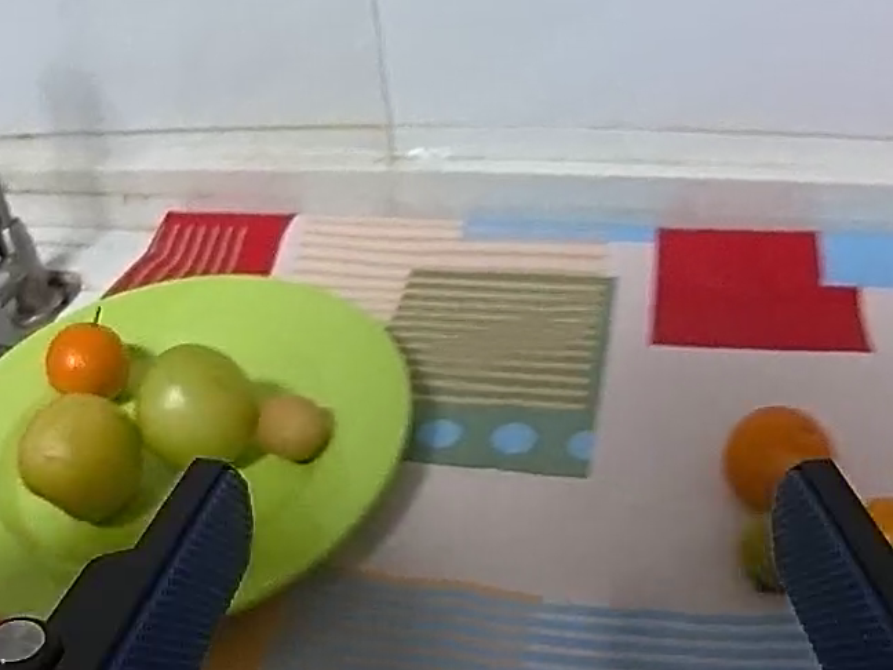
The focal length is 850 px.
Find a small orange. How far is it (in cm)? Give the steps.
Location: (771, 440)
Edge pixels: (729, 485), (811, 417)
Apparent size = √((811 - 729)² + (485 - 417)²) = 107 px
True size ≈ 3.8 cm
Depth = focal length × true size / apparent size = 850 × 3.8 / 107 = 30.2 cm
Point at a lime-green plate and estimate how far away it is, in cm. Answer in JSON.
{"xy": [13, 552], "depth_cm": 26.9}
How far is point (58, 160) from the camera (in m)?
0.514
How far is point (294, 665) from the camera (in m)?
0.245
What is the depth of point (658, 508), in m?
0.298
